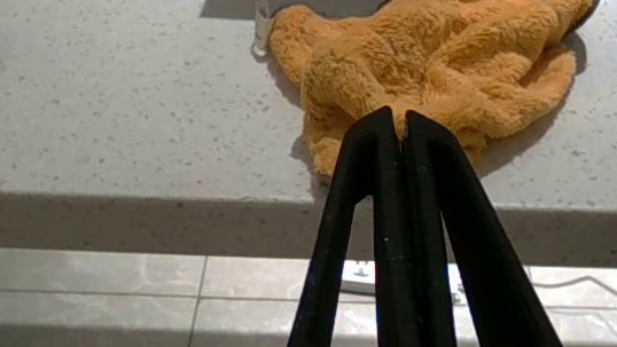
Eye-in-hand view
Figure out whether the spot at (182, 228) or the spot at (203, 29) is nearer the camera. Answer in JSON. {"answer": "spot at (182, 228)"}
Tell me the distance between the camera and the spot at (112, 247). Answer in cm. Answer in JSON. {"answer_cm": 37.0}
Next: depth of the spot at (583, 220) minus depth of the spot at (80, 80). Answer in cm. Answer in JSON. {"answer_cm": -7.5}
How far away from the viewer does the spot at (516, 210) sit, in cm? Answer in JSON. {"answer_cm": 34.0}
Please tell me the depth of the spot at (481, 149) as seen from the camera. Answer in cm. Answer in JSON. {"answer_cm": 35.8}
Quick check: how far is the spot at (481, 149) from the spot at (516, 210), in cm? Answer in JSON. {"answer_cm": 3.6}
